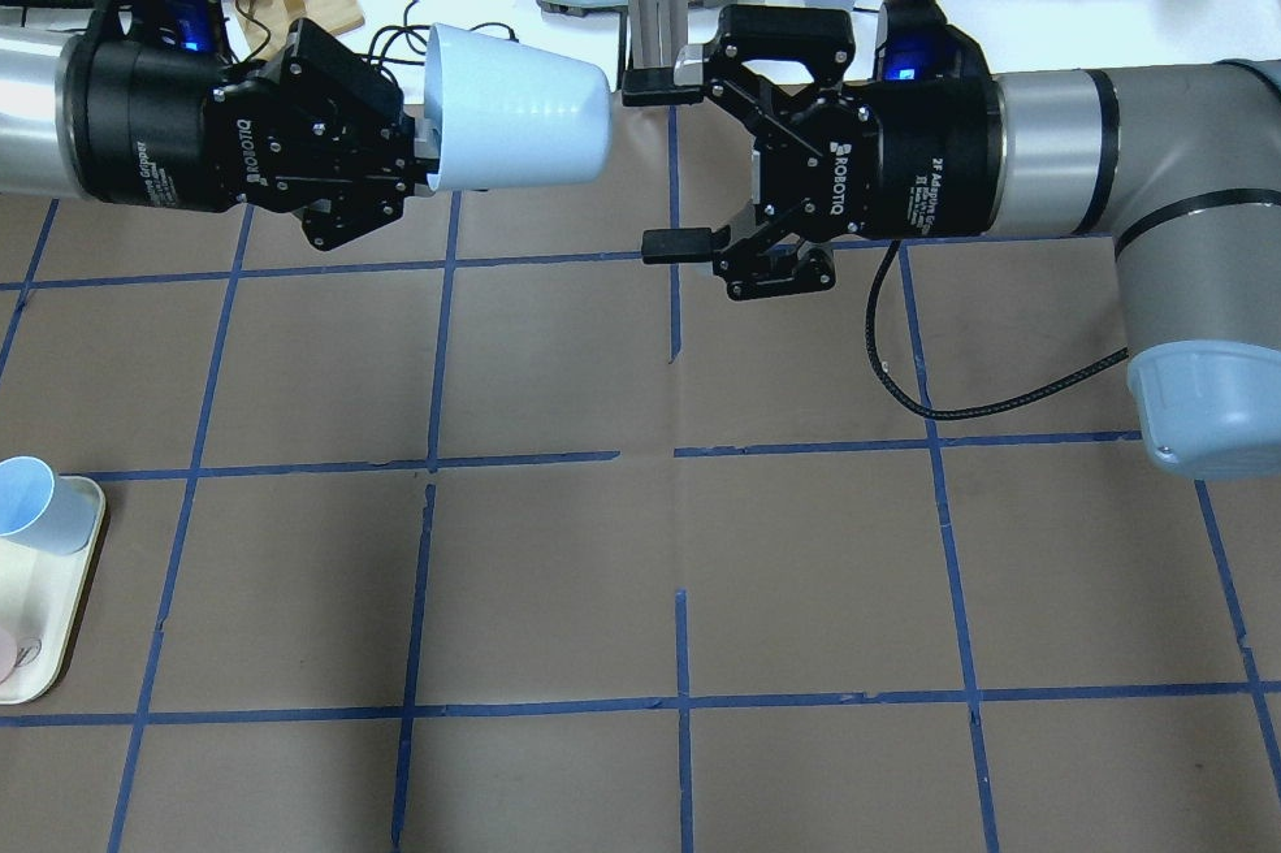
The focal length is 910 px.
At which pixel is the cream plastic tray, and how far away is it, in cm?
(29, 571), 86.7 cm
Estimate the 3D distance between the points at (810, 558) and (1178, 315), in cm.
47.7
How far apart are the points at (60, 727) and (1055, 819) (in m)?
0.853
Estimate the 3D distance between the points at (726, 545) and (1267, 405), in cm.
52.1
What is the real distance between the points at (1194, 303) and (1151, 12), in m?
1.065
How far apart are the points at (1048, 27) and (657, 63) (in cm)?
102.0
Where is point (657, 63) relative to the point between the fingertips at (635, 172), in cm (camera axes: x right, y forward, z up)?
1.1, -4.5, 3.5
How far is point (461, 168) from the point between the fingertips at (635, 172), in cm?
8.8
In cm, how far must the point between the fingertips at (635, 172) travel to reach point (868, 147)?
11.6
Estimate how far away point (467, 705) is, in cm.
79.7
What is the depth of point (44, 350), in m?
0.981
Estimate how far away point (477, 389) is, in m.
0.926
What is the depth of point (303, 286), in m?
0.990
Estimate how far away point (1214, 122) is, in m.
0.396
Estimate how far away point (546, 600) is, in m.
0.832
